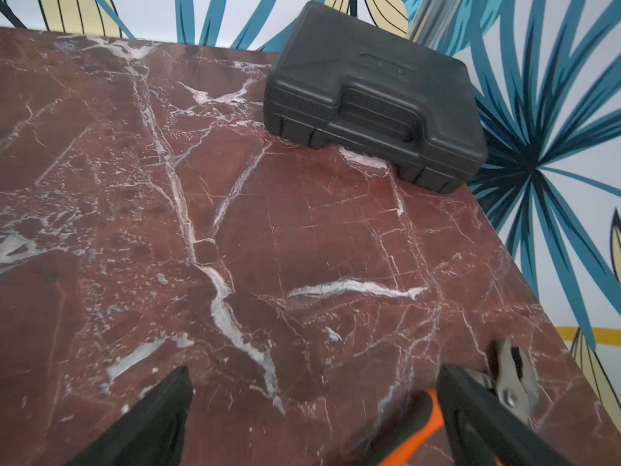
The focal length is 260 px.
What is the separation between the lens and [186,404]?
9.6cm

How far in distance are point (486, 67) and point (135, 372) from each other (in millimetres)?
488

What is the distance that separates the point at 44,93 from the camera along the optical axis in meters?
0.253

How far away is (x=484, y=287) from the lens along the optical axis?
0.849 ft

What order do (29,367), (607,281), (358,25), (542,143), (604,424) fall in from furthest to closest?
(358,25) > (542,143) > (607,281) > (604,424) > (29,367)

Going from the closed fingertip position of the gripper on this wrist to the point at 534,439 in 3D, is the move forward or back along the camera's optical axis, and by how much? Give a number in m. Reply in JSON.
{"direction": "back", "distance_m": 0.034}

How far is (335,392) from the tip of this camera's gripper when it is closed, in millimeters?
109

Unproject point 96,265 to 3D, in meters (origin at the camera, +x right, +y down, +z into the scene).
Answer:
(-0.154, 0.021, 0.192)

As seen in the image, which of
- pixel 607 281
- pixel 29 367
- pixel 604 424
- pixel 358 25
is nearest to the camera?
pixel 29 367

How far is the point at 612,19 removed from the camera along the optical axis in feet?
0.748

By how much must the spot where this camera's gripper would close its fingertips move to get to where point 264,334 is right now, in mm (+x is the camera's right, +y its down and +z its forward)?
(-37, 21, 100)

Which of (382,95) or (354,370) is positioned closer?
(354,370)

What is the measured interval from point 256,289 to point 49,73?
0.296 m

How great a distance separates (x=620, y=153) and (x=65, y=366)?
461 millimetres

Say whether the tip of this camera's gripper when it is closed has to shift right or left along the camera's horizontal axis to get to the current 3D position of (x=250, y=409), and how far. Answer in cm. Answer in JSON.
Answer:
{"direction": "left", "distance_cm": 4.2}

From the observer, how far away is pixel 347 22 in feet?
1.053

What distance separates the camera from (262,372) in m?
0.183

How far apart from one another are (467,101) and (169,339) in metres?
0.366

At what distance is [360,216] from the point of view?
0.874 feet

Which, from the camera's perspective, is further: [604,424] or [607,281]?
[607,281]

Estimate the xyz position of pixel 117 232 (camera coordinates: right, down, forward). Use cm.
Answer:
(-15.0, 0.0, 20.6)

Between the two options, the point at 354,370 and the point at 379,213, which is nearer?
the point at 354,370

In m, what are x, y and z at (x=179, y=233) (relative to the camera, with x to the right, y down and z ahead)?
(-0.107, 0.000, 0.217)

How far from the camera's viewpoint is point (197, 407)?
16.7cm

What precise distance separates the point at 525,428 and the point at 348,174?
9.86 inches

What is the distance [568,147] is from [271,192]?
0.314m

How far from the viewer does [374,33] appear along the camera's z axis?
12.69 inches
